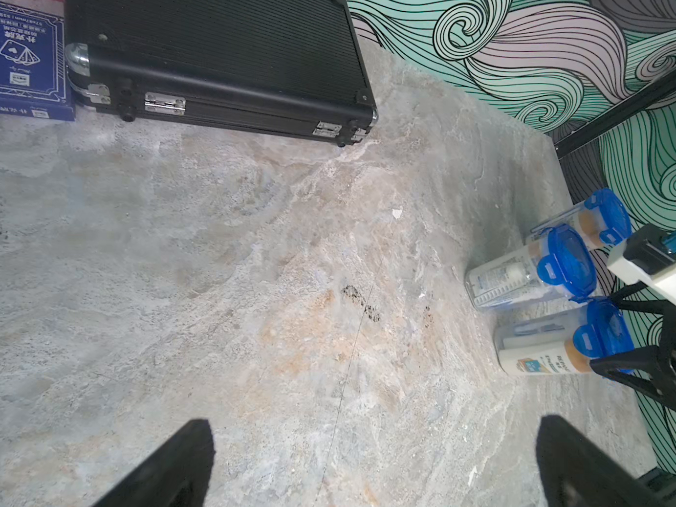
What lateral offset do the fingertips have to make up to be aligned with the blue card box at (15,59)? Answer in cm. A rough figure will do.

Just about 29 centimetres left.

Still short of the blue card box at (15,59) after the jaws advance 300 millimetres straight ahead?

No

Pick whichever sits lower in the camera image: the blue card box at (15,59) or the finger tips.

The finger tips are lower in the camera image.

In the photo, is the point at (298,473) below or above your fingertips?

In the photo, the point at (298,473) is below the fingertips.

